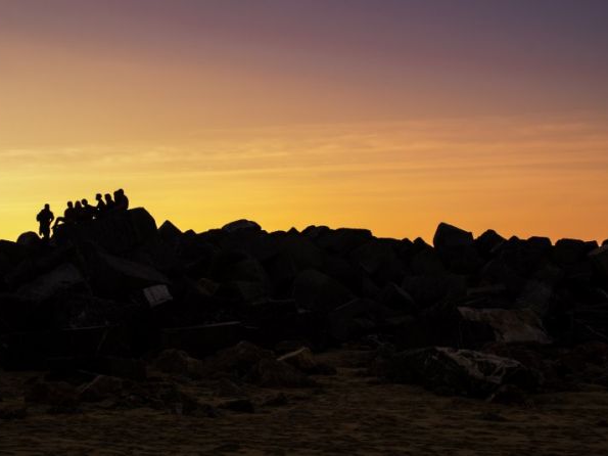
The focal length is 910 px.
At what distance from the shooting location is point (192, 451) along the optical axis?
674 cm

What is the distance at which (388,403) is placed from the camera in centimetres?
987

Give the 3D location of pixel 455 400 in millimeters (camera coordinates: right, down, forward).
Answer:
(1675, 1908, 10059)

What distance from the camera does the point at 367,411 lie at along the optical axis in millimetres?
9180

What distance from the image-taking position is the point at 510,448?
23.7 ft

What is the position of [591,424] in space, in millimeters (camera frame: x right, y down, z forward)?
(2725, 1867, 8633)

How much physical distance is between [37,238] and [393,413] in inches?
678

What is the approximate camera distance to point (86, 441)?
7.05 metres

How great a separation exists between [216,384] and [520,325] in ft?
20.8

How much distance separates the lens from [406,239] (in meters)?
23.7

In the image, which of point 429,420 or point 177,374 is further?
point 177,374

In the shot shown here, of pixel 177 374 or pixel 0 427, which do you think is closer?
pixel 0 427

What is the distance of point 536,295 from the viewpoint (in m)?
18.9

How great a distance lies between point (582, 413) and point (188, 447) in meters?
4.53

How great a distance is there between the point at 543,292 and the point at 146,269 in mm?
8371

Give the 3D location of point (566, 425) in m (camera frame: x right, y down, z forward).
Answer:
(2.47, 1.86, 8.57)

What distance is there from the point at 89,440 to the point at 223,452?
116cm

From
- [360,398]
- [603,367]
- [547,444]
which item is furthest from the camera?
[603,367]

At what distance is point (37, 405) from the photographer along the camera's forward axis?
9072 mm

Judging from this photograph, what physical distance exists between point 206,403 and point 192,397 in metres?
0.39

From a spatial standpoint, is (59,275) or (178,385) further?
(59,275)

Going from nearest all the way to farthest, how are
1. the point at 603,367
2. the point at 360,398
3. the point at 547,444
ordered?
the point at 547,444 < the point at 360,398 < the point at 603,367

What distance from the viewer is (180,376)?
38.3 ft
